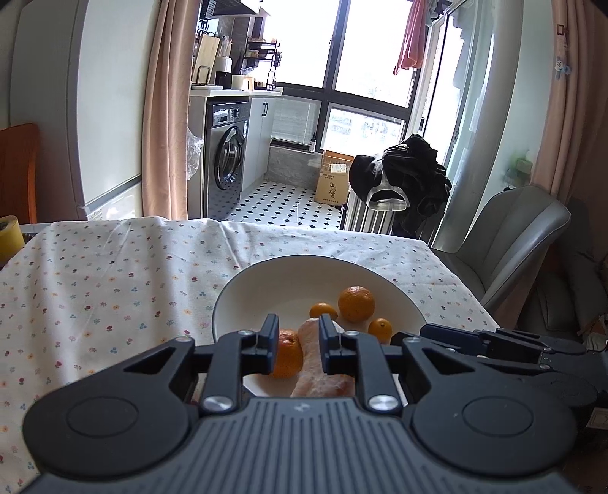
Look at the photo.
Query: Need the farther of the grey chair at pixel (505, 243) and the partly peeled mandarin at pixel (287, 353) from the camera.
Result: The grey chair is further away.
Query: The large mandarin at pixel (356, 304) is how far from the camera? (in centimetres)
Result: Its depth is about 28.0 centimetres.
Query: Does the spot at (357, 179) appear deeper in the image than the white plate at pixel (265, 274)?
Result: yes
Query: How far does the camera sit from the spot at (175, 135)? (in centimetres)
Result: Roughly 102.8 centimetres.
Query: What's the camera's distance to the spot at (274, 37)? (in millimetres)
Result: Roughly 2161 millimetres from the viewpoint.
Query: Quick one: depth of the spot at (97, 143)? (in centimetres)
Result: That's 69.1 centimetres.
